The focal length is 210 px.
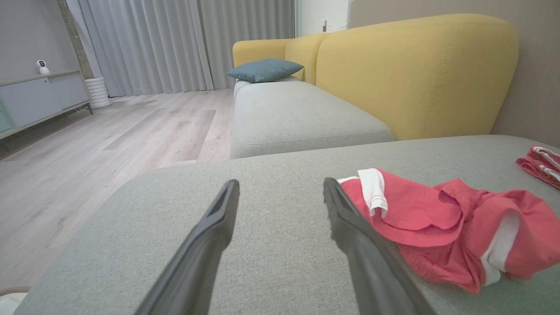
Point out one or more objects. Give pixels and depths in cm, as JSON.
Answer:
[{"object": "teal pillow", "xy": [264, 69], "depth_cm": 166.1}, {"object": "garment", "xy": [437, 218], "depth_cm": 22.5}]

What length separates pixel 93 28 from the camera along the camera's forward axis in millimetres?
2904

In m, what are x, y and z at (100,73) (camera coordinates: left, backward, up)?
(2.755, -3.162, 1.442)

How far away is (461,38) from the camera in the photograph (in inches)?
22.07

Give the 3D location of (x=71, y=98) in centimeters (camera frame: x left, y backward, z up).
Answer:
(219.4, -214.9, 72.2)

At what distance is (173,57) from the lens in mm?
3267

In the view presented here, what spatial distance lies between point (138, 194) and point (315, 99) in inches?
33.41

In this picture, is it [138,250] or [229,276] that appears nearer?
[229,276]

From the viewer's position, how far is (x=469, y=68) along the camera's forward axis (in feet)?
1.922

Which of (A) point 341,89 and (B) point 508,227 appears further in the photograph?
(A) point 341,89

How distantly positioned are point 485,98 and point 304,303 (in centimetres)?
82.3

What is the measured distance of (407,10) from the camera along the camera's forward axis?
106.0 cm

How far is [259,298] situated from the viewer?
0.705ft

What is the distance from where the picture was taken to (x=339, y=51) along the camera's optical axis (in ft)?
3.890

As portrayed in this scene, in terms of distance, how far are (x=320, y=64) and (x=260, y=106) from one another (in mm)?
811

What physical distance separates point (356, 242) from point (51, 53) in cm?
359.3

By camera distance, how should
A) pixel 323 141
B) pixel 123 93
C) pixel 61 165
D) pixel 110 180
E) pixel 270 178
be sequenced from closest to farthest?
1. pixel 270 178
2. pixel 323 141
3. pixel 110 180
4. pixel 61 165
5. pixel 123 93

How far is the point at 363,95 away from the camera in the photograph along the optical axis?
0.969 meters
